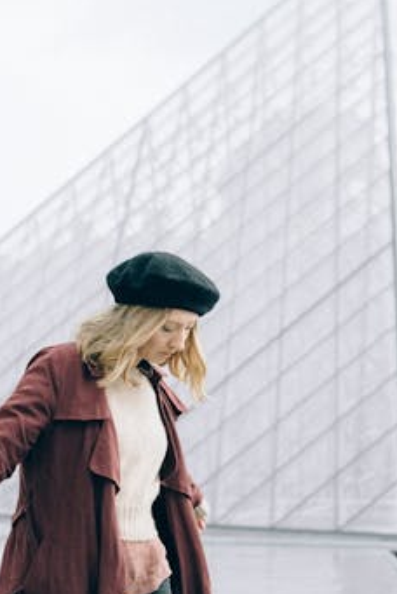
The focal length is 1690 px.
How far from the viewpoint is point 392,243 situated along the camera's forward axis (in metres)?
23.6

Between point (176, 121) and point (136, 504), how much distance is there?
28.9 m

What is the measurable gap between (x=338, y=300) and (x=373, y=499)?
12.7 feet

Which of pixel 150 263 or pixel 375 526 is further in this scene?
pixel 375 526

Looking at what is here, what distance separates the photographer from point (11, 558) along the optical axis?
10.9ft

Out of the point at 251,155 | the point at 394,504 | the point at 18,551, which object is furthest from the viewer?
the point at 251,155

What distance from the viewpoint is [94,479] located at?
10.8ft

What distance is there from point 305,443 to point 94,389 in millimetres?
18749

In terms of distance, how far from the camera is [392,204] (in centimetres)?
2423

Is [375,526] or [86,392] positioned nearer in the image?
[86,392]

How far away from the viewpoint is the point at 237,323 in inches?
974

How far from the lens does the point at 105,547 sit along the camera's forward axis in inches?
128

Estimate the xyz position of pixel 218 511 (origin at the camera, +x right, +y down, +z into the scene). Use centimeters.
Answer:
(26, 277, 2181)

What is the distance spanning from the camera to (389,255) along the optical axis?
2355 centimetres

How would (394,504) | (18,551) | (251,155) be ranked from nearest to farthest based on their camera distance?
(18,551)
(394,504)
(251,155)

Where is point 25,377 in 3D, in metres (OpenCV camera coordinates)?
(-0.35, 0.16, 3.46)

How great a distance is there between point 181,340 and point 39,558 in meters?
0.53

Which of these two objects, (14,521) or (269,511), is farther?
(269,511)

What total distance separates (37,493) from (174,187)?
26.7 meters

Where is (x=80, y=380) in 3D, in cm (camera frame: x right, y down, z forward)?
(-23, 17, 337)

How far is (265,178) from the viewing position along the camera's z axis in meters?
28.0

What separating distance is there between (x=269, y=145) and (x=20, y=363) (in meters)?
5.61

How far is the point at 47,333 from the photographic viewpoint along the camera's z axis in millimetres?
28068
